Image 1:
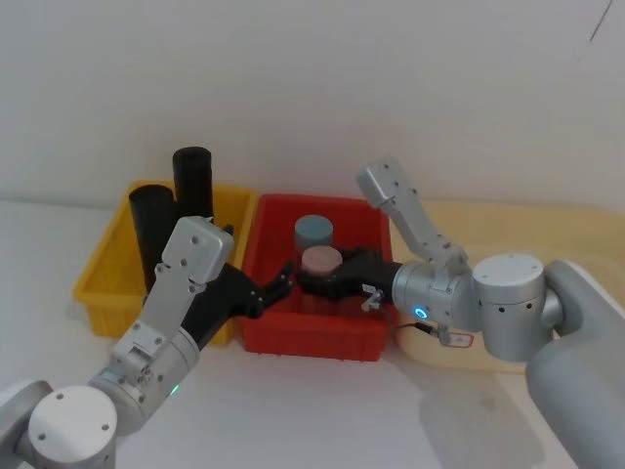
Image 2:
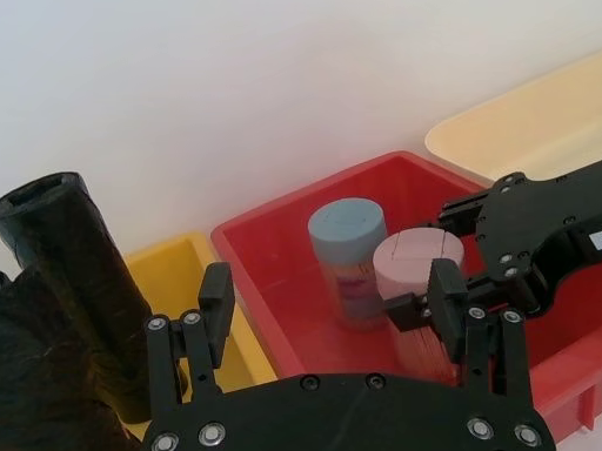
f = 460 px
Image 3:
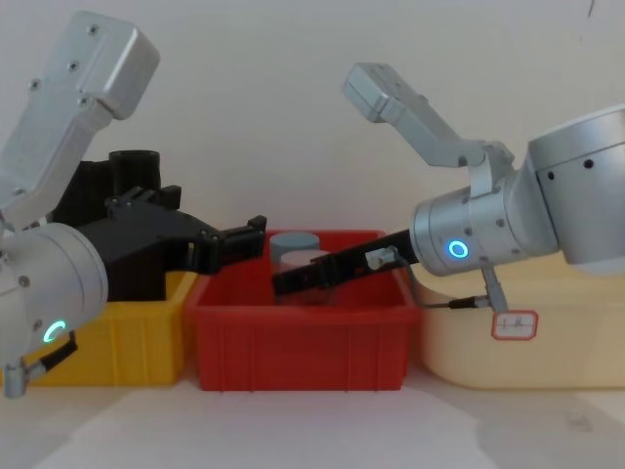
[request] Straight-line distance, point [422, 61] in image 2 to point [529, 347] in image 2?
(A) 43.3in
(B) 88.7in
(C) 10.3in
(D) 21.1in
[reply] C
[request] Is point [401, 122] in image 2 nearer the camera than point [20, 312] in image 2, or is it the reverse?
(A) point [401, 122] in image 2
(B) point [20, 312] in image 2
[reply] B
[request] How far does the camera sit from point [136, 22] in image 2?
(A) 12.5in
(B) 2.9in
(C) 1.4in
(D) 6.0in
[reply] A
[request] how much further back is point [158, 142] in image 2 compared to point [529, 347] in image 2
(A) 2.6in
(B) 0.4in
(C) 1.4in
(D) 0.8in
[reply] A
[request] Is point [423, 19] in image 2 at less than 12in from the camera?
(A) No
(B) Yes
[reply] A
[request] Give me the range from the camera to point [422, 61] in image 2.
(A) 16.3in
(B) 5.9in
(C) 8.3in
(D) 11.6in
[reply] A
